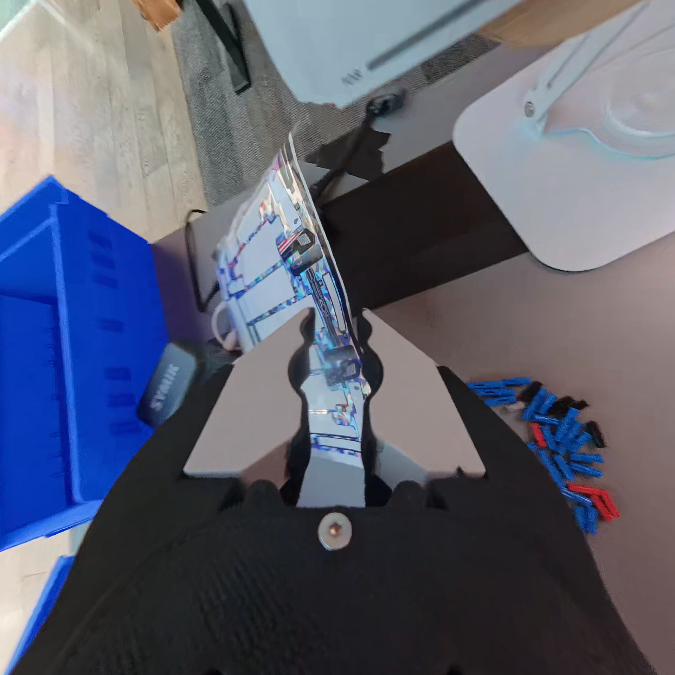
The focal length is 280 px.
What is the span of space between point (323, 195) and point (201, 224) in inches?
5.89

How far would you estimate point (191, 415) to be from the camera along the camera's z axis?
0.252 ft

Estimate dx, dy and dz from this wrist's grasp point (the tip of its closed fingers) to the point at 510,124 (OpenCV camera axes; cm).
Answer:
(13.7, -15.5, 7.2)

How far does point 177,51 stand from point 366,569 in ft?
7.600

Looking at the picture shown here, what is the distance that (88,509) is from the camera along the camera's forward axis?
246 millimetres

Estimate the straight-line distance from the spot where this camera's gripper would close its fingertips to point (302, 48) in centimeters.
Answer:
9.9

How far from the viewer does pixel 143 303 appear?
0.984 feet

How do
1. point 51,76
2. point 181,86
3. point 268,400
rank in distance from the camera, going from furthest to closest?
point 51,76 > point 181,86 > point 268,400

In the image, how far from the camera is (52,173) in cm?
173.7

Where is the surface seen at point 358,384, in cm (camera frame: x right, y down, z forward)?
(1.2, 2.7, 16.3)

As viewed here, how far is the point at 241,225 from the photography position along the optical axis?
0.745ft

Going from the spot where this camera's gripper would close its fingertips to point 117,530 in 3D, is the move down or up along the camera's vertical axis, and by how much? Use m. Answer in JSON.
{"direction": "down", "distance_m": 0.051}

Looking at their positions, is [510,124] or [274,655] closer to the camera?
[274,655]

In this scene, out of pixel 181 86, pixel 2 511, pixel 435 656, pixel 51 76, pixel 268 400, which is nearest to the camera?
pixel 435 656

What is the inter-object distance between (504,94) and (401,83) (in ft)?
3.245

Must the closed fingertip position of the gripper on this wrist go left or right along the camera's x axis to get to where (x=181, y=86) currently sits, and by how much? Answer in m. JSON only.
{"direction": "left", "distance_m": 0.805}

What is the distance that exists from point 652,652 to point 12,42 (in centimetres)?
424.2

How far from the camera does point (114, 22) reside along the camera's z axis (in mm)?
1769

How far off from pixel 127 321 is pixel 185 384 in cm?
10.7

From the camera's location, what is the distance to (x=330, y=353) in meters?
0.167

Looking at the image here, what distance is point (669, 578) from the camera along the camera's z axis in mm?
164

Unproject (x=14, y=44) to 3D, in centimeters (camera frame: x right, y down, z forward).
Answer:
(-251.8, -228.5, 220.8)

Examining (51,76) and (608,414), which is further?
(51,76)

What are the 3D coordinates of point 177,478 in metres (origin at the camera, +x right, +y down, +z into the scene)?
(-0.035, 0.031, 0.062)

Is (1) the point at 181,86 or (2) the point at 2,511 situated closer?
(2) the point at 2,511

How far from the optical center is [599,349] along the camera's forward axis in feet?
0.621

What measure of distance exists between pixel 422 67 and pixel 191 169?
1.060m
